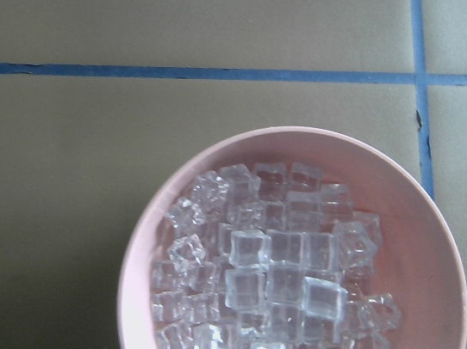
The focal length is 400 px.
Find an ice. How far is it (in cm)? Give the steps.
Position in the image: (245, 284)
Endpoints: (244, 270), (244, 310)
Size in the image = 310 - 270 = 40 px
True size ≈ 2.6 cm
Distance = focal length · true size / size in the image = 400 · 2.6 / 40 = 26.0 cm
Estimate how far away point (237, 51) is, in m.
0.35
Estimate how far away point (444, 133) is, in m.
0.35
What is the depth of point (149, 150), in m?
0.34
